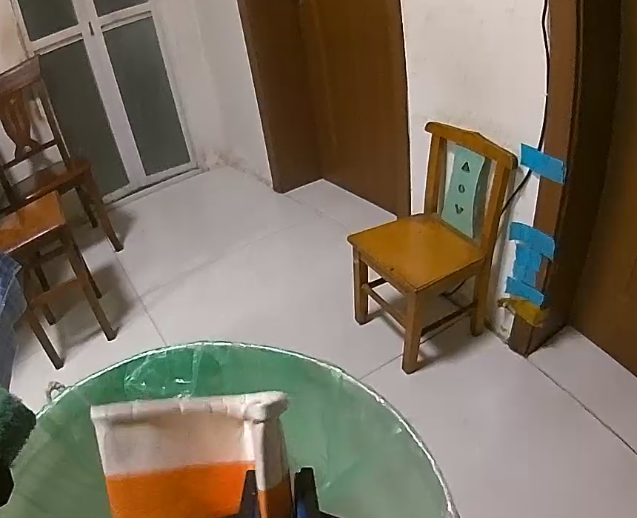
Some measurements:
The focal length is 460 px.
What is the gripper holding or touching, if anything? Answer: It seems to be gripping a folded white and orange piece of fabric.
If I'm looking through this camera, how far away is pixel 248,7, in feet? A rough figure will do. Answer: Around 5 feet.
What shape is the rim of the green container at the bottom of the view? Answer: The rim is round.
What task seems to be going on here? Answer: A cloth item seems to be getting put into or taken out of a green container.
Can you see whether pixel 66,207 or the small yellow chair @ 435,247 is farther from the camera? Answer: Pixel 66,207.
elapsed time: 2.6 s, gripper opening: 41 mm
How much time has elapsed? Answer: The elapsed time is 2.6 s.
